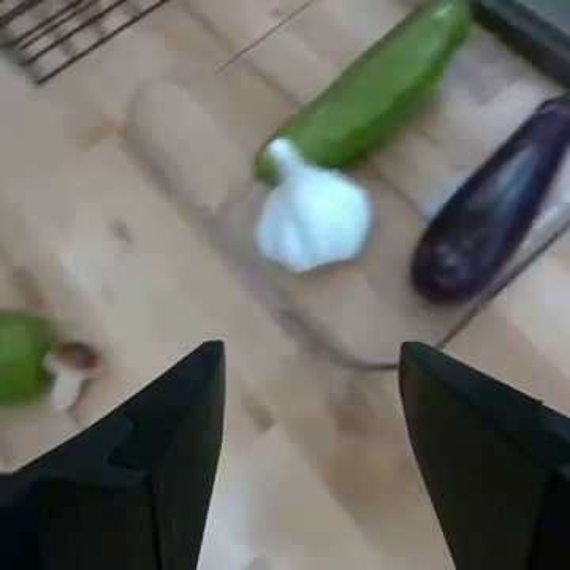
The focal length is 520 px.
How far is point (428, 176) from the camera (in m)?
0.311
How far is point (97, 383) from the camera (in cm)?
28.8
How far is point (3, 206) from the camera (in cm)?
33.9
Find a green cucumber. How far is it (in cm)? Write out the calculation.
Pixel: (374, 87)
Endpoints: (357, 59), (409, 117)
Size in pixels = √((409 - 357)² + (117 - 59)²) = 78 px
Actual size ≈ 4.5 cm
Depth = focal length · actual size / size in pixels = 520 · 4.5 / 78 = 30.0 cm
